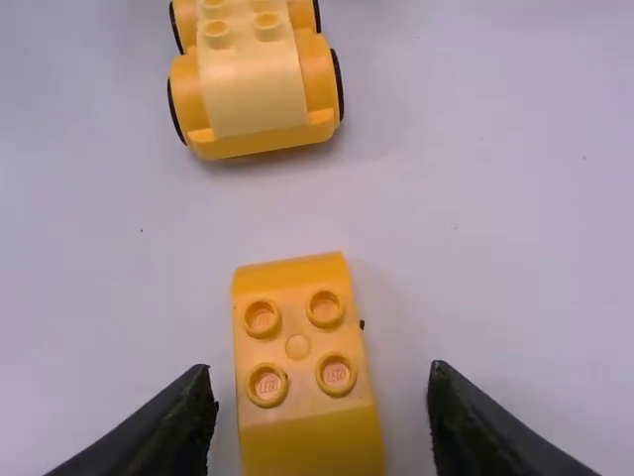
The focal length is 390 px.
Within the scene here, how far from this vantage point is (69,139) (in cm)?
16.1

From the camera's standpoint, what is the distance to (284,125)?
0.422 ft

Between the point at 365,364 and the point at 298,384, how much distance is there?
0.016m

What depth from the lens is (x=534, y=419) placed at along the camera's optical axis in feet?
0.330

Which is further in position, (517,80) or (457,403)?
(517,80)

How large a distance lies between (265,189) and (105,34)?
13.6cm

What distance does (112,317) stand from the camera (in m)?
0.121

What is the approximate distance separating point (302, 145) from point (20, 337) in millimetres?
114

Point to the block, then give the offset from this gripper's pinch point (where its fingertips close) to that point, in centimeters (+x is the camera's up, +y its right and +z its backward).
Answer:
[302,372], offset (0.6, -0.4, 0.7)

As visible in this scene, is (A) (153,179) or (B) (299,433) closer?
(B) (299,433)

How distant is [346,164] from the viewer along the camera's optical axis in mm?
146

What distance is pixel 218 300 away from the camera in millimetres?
122

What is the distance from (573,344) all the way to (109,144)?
17.9 cm

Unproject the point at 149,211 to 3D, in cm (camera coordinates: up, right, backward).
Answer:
(1.1, -6.1, -14.0)

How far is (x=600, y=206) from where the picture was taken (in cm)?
13.1

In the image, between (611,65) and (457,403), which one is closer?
(457,403)

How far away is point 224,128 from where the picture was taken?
126 mm

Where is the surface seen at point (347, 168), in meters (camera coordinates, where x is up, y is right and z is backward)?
(0.028, 0.011, -0.145)
